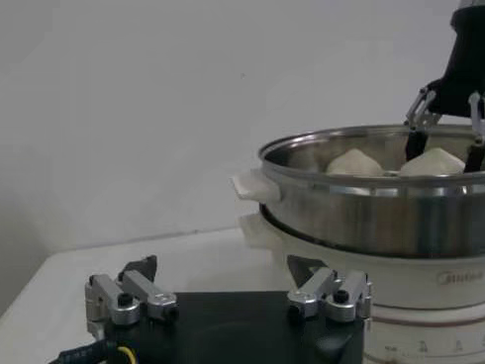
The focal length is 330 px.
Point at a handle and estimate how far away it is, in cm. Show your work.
Position in the image: (256, 189)
Edges: (235, 189), (275, 184)
Apparent span = √((275 − 235)² + (189 − 184)²) = 40 px
Real span ≈ 4.5 cm
Distance from the camera = focal length × real span / apparent span = 330 × 4.5 / 40 = 37.1 cm
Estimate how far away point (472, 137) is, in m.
0.41
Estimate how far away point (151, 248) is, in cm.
66.9
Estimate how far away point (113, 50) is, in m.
0.61
